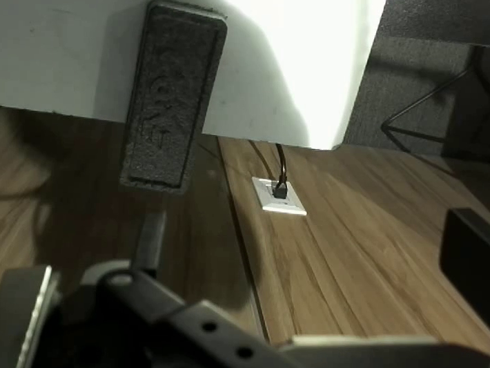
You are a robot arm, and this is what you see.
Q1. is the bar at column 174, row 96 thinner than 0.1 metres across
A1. Yes

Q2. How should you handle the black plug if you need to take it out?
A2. Grip the plug body firmly and pull it straight out, without tugging on the cord.

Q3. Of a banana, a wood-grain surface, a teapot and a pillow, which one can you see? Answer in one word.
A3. Surface

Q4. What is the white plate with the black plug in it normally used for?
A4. Supplying electrical power

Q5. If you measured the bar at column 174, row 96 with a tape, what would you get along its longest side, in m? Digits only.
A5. 0.132

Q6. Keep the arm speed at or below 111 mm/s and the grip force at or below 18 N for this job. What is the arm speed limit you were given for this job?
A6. 111 mm/s

